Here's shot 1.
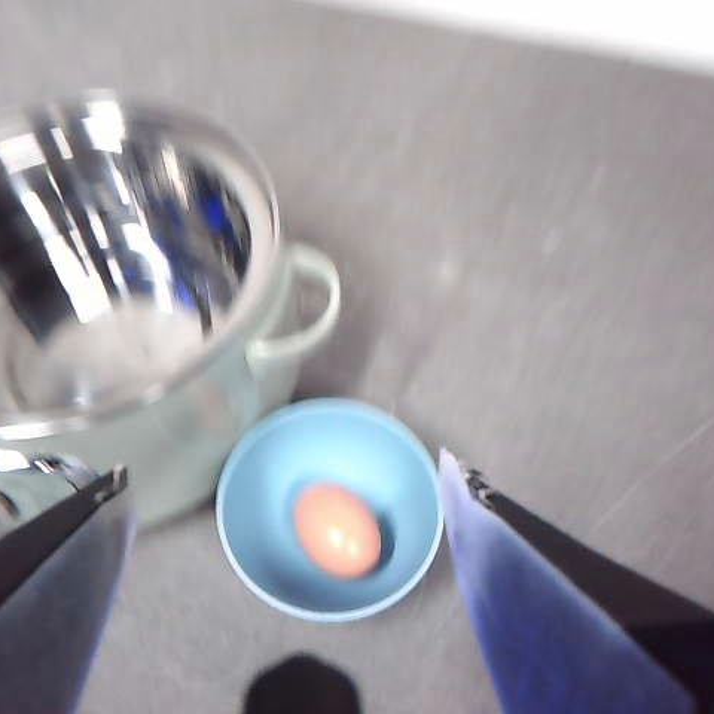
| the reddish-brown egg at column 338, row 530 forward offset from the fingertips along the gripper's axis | 188 mm |
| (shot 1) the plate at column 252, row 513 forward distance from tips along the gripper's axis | 205 mm |
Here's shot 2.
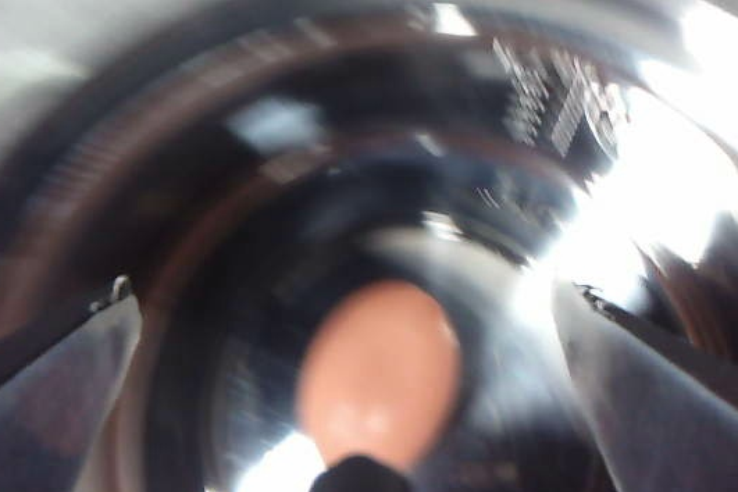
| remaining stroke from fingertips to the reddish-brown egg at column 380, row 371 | 25 mm |
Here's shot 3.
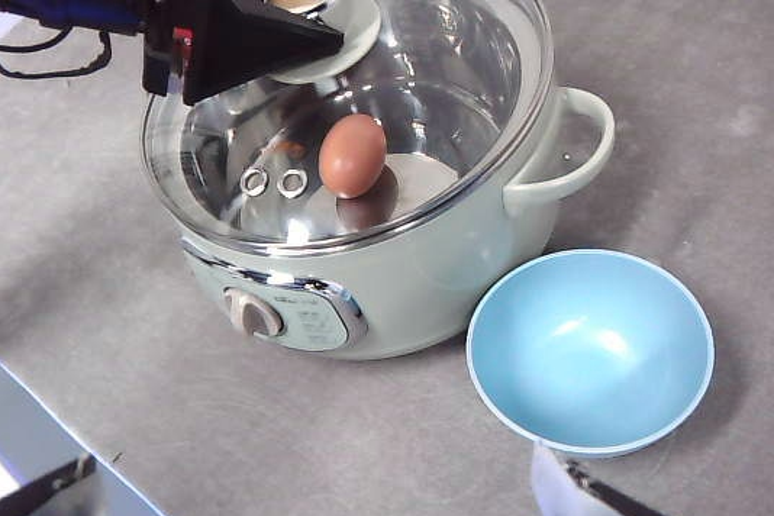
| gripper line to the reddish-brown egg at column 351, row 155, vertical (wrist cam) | up: 35 mm |
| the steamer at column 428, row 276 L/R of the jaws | right |
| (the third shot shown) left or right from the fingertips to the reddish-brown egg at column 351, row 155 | right |
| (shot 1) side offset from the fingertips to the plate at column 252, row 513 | left: 22 mm |
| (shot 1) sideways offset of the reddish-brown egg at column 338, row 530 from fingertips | right: 26 mm |
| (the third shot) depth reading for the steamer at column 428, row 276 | 344 mm |
